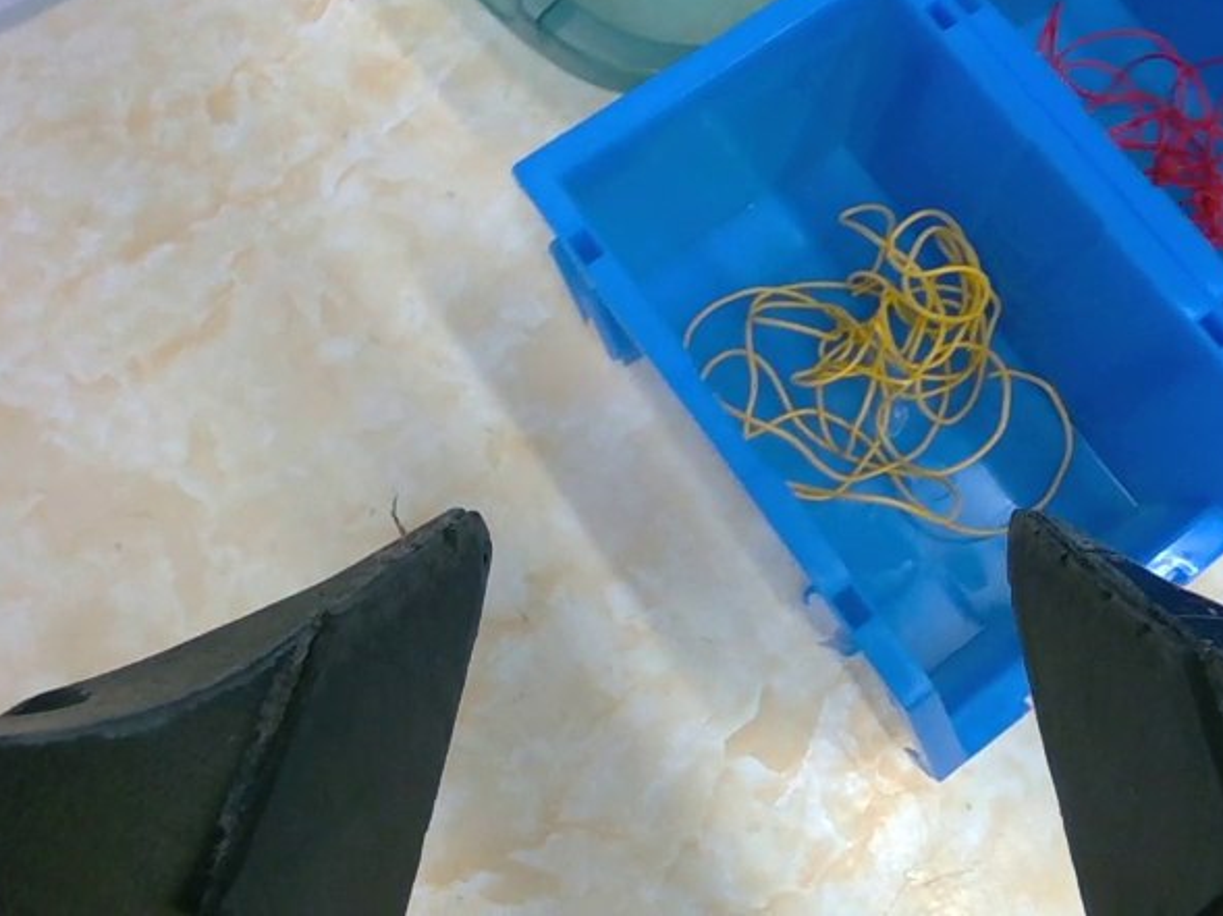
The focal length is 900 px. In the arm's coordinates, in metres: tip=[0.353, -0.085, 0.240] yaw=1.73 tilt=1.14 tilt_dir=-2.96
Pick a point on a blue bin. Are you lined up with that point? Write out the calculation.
Blue bin: at (854, 104)
Where the gripper would land if it went straight down: (766, 611)
Error right in the image ≈ 0.036 m
Error up in the image ≈ 0.202 m
Image right, in the arm's axes = (cos(yaw), sin(yaw)) = (cos(1.73), sin(1.73)) = (-0.159, 0.987)
Image up, in the arm's axes = (-sin(yaw), cos(yaw)) = (-0.987, -0.159)
Move = error right × image right + error up × image up = 0.036 × (-0.159, 0.987) + 0.202 × (-0.987, -0.159) = (-0.205, 0.003) m
New position = tip + move = (0.353, -0.085) + (-0.205, 0.003) = (0.148, -0.082) m
Distance to move = √((-0.205)² + 0.003²) = 0.205 m
Lined up (within 0.02 m)? 0.205 ≥ 0.02, so no
